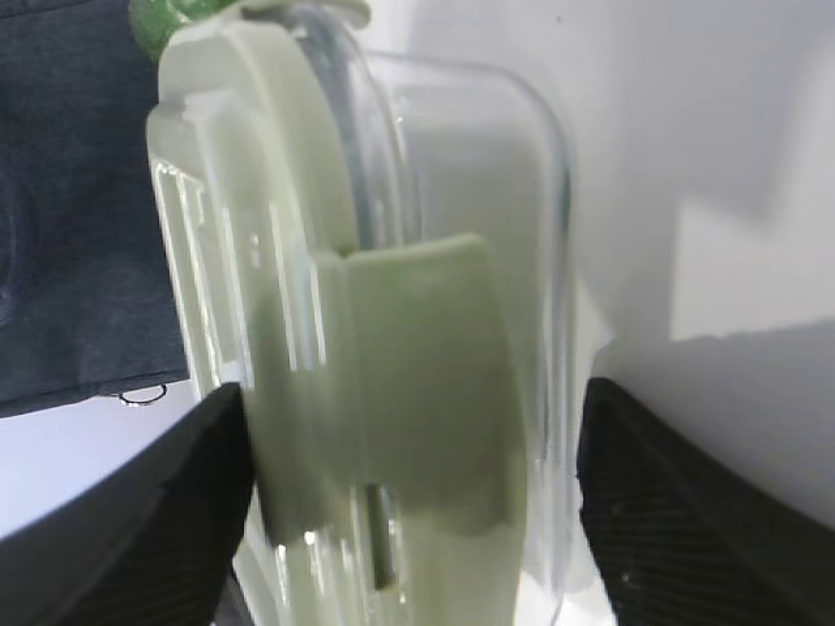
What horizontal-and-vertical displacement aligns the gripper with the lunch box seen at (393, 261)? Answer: 0.3cm left; 4.3cm up
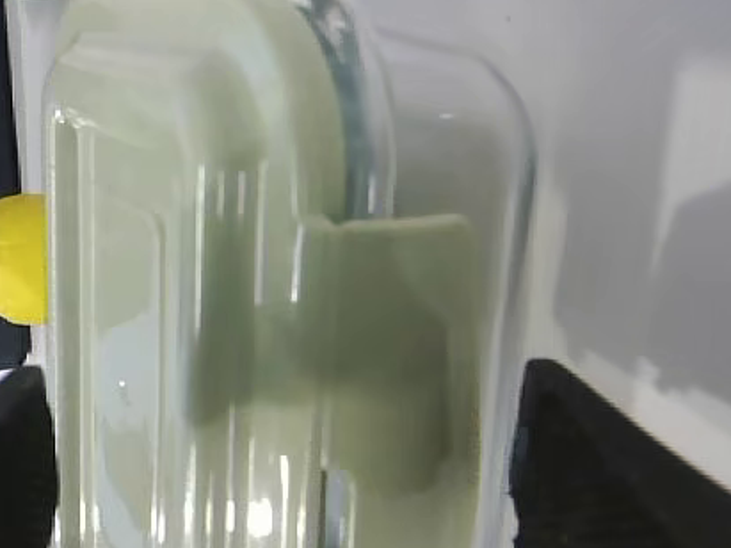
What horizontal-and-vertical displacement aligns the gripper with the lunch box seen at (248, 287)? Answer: 0.4cm left; 1.9cm up
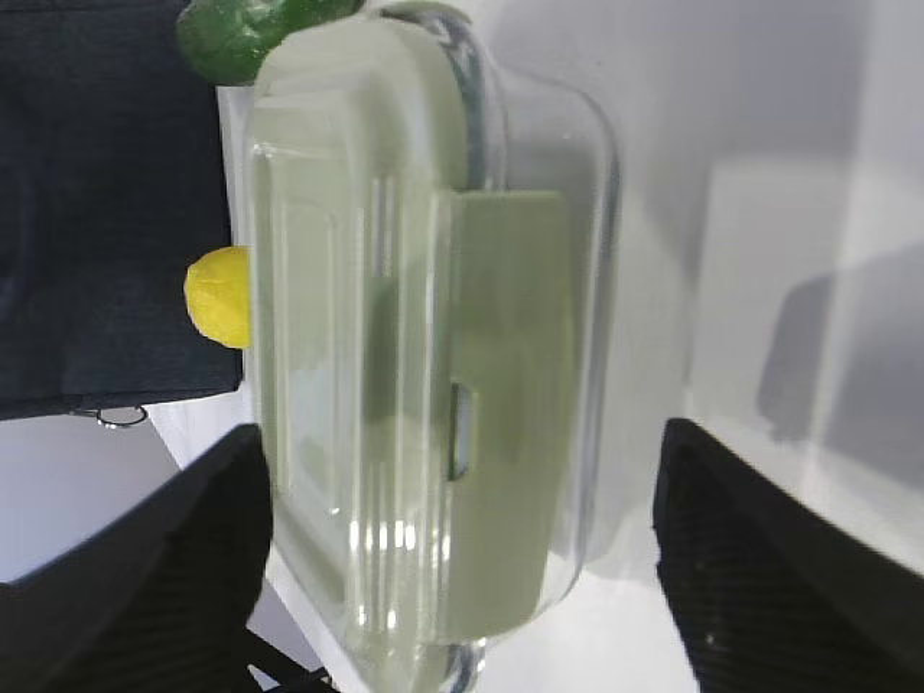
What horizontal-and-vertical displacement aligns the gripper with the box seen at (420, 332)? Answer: 0.6cm left; 1.9cm up
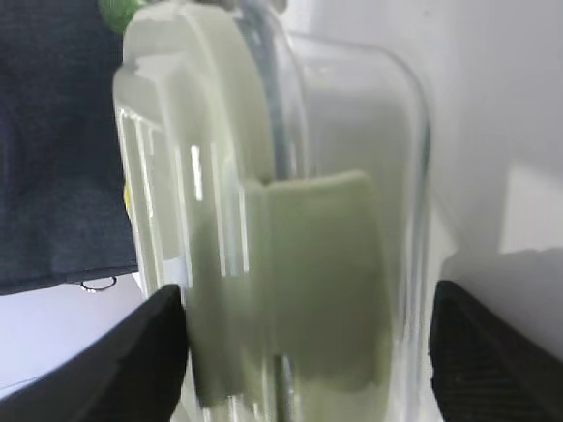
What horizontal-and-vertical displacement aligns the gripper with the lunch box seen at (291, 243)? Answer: 0.3cm left; 3.5cm up
